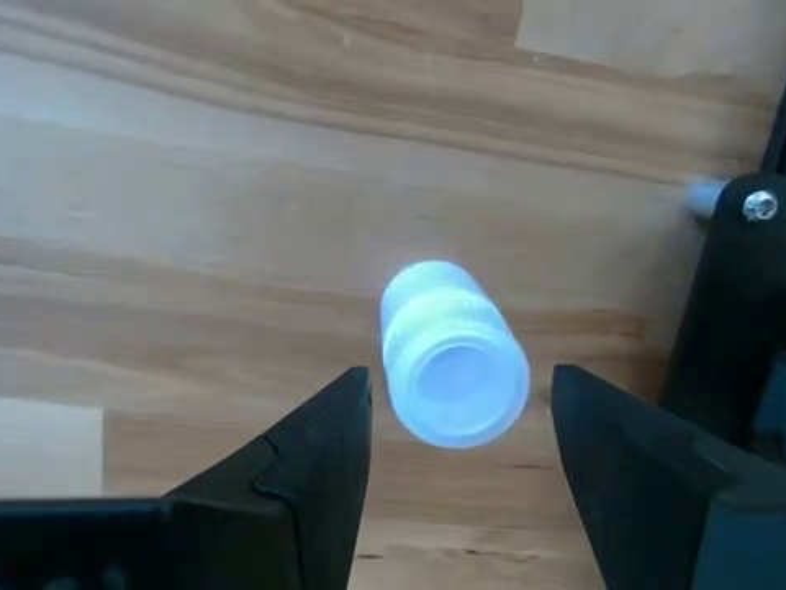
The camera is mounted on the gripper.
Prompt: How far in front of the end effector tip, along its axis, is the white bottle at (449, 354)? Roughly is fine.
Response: about 1 centimeter

